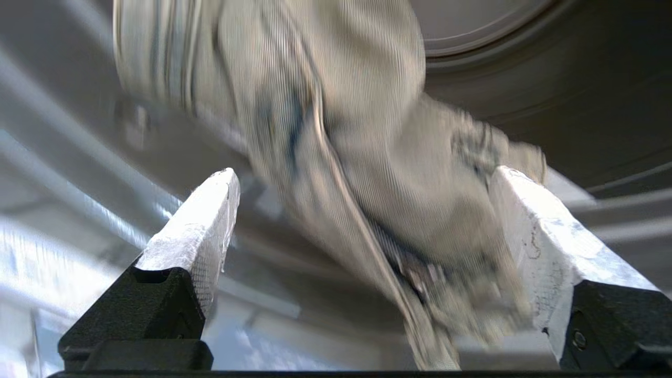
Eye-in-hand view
the spot at x=287, y=361 depth from viewpoint = 9.1 inches
